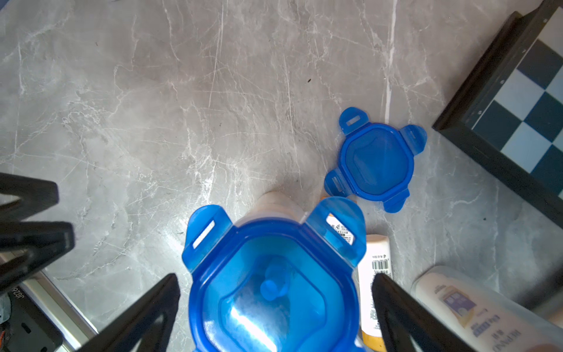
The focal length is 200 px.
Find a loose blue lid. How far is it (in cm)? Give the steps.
Position in the image: (377, 160)
Edge pixels: (339, 150), (413, 172)
Size in pixels = sqrt((413 - 339)^2 + (172 - 150)^2) = 77 px
Real size: about 8.8 cm
Depth = focal length * real size / size in pixels = 200 * 8.8 / 77 = 22.9 cm
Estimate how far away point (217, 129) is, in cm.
24.5
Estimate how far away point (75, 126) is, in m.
0.251
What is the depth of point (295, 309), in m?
0.096
